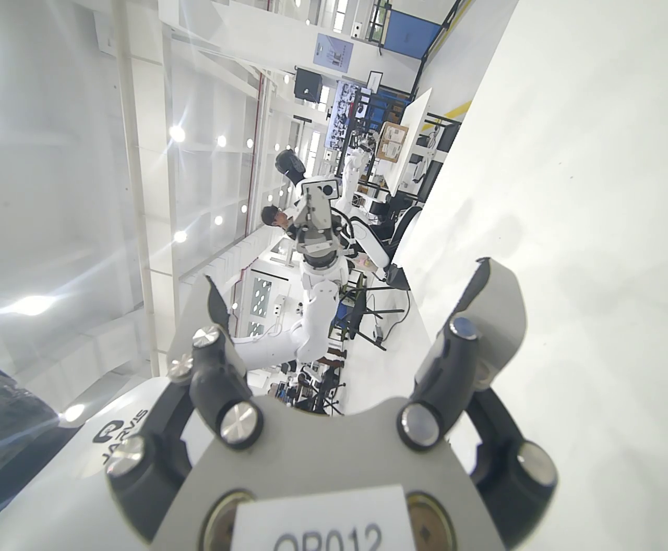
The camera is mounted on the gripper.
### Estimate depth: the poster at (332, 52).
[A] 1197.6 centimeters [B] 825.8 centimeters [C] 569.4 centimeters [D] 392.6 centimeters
[D]

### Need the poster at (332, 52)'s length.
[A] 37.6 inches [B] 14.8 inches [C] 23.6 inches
[C]

